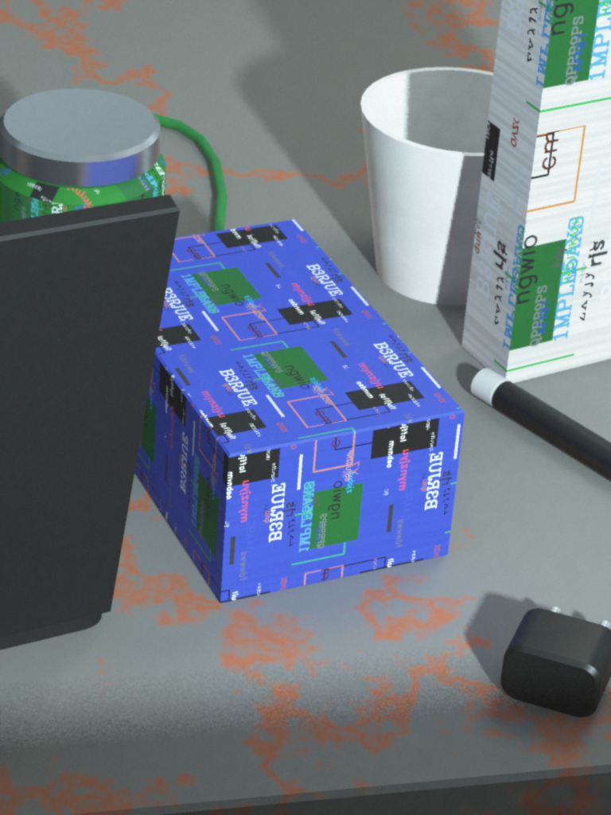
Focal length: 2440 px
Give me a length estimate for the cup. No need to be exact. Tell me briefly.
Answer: Looks like 11 centimeters.
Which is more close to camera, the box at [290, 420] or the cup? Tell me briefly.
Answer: The box is nearer.
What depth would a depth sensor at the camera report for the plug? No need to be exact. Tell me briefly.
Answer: Around 86 centimeters.
